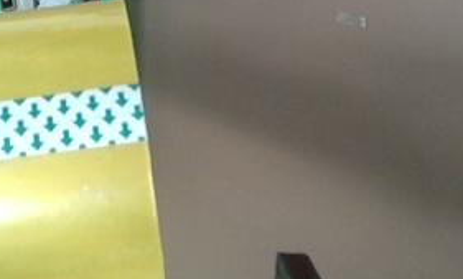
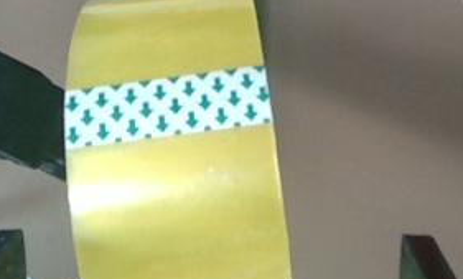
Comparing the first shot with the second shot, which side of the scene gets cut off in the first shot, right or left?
left
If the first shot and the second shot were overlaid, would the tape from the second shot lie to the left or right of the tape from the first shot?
right
